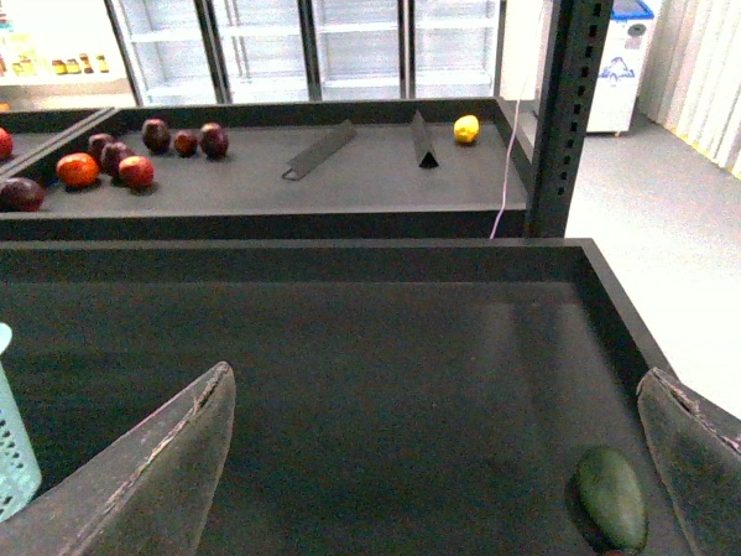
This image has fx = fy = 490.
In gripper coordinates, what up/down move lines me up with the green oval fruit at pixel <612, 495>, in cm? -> down: 33.4 cm
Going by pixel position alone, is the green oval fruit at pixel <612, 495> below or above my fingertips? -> below
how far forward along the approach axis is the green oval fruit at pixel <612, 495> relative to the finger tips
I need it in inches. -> 8.4 in
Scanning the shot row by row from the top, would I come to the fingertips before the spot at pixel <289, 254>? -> no
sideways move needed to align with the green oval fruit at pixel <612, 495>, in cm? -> right: 19.2 cm
